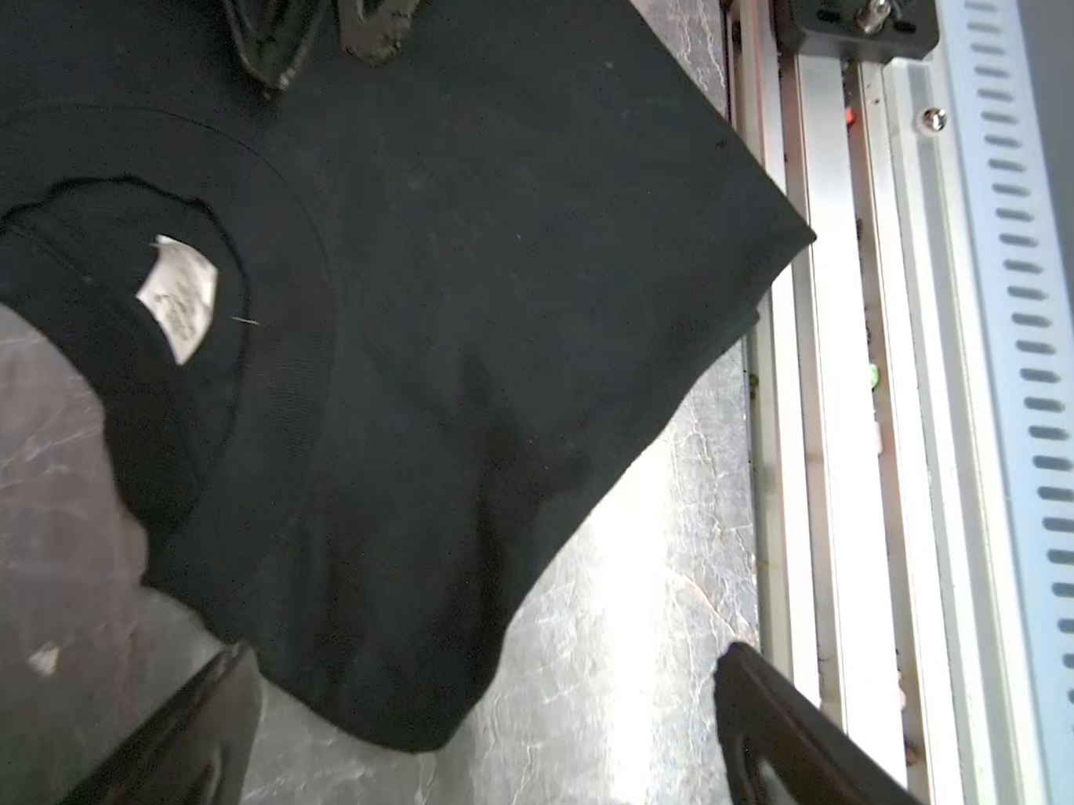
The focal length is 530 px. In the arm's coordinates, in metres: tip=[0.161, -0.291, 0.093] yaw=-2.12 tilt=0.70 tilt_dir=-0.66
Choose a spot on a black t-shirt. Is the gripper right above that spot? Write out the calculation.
Black t-shirt: at (387, 292)
Where the gripper would land: (463, 594)
Gap right in the image ≈ -0.028 m
Gap up in the image ≈ 0.099 m
Image right, in the arm's axes = (cos(yaw), sin(yaw)) = (cos(-2.12), sin(-2.12)) = (-0.522, -0.853)
Image up, in the arm's axes = (-sin(yaw), cos(yaw)) = (0.853, -0.522)
Move = gap right * image right + gap up * image up = -0.028 * (-0.522, -0.853) + 0.099 * (0.853, -0.522) = (0.099, -0.028) m
Goal = tip + move = (0.161, -0.291) + (0.099, -0.028) = (0.260, -0.319) m
Length of the move = sqrt(0.099^2 + (-0.028)^2) = 0.103 m
Lined up (within 0.02 m)? 0.103 >= 0.02, so no
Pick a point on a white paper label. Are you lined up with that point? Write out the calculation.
White paper label: at (178, 292)
Where the gripper would land: (463, 594)
Gap right in the image ≈ -0.100 m
Gap up in the image ≈ 0.096 m
Image right, in the arm's axes = (cos(yaw), sin(yaw)) = (cos(-2.12), sin(-2.12)) = (-0.522, -0.853)
Image up, in the arm's axes = (-sin(yaw), cos(yaw)) = (0.853, -0.522)
Move = gap right * image right + gap up * image up = -0.100 * (-0.522, -0.853) + 0.096 * (0.853, -0.522) = (0.134, 0.035) m
Goal = tip + move = (0.161, -0.291) + (0.134, 0.035) = (0.295, -0.256) m
Length of the move = sqrt(0.134^2 + 0.035^2) = 0.138 m
Lined up (within 0.02 m)? 0.138 >= 0.02, so no
